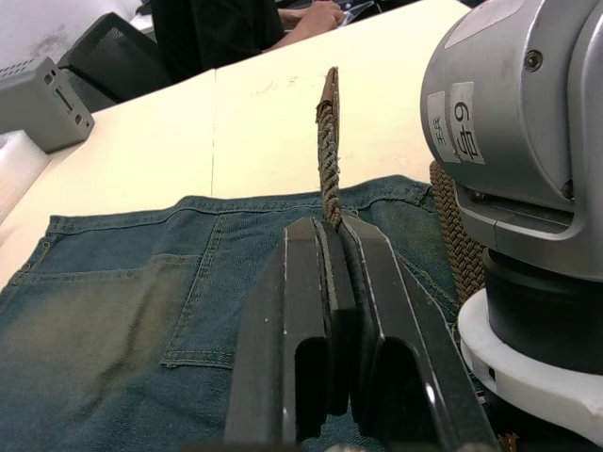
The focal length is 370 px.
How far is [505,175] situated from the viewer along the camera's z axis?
101 mm

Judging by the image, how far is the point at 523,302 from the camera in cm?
11.0

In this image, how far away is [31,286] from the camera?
0.365 metres

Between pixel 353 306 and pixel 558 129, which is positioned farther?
pixel 558 129

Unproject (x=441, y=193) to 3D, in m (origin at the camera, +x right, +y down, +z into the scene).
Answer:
(0.103, -0.023, 0.273)

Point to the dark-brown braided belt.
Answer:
[327,160]

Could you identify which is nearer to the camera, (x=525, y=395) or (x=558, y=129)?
(x=558, y=129)

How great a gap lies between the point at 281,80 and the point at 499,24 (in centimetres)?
50.1

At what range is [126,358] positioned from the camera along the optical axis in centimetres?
27.2

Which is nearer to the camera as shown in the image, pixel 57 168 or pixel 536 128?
pixel 536 128

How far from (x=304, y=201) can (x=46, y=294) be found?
26.1 cm

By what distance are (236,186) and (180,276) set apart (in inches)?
4.93

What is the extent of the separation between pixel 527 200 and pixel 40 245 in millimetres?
468

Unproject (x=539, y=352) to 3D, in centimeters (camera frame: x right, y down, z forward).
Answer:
(7.1, 3.8, 11.0)

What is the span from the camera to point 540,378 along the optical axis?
0.107 m

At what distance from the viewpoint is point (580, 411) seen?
9.9 cm

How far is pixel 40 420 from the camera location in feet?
0.827

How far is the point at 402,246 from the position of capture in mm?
278
